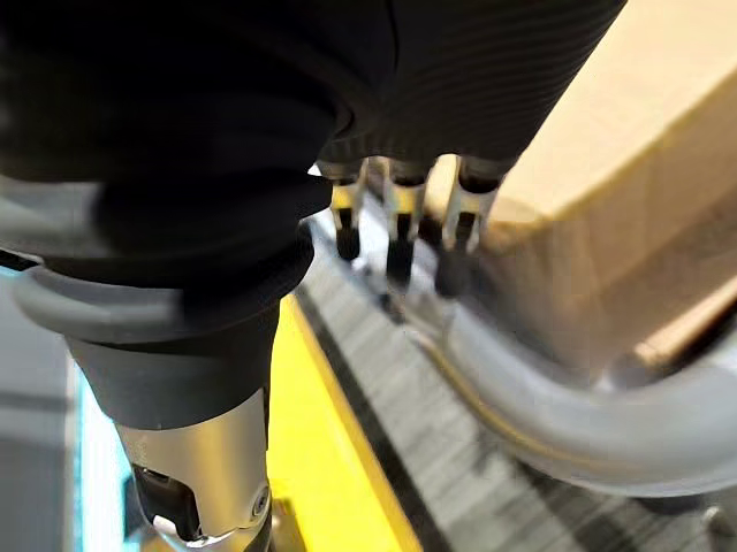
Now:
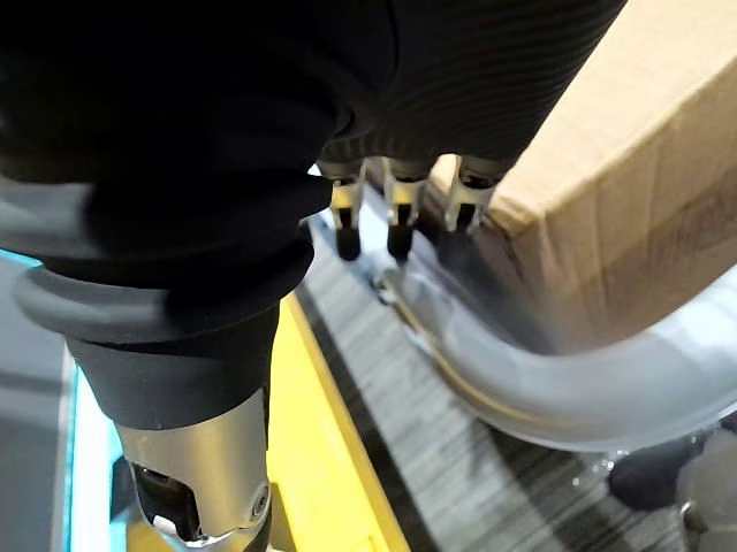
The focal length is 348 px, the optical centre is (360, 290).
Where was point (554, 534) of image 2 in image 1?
[576, 541]
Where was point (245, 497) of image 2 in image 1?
on the gripper
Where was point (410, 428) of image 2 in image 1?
[422, 436]
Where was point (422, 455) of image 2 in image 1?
[435, 464]
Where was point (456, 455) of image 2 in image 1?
[469, 463]
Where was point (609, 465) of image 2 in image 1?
hidden
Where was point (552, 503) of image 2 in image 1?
[572, 509]
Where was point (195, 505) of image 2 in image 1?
on the gripper
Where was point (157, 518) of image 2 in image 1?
on the gripper
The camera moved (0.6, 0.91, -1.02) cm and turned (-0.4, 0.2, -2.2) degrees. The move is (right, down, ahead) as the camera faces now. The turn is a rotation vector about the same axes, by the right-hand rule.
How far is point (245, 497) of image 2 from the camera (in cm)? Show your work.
In image 1: it moves with the camera, so can't triangulate
Depth by eye ≈ 8.1 cm
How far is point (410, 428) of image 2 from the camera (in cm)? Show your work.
In image 1: (422, 436)
Lens distortion: small
With the camera's turn undone = (422, 436) rotated by (0.4, -0.2, 2.2) degrees = (415, 435)
Parallax in y = 435 - 428 = 7 px, too small to triangulate
Depth by eye ≈ 60.8 cm
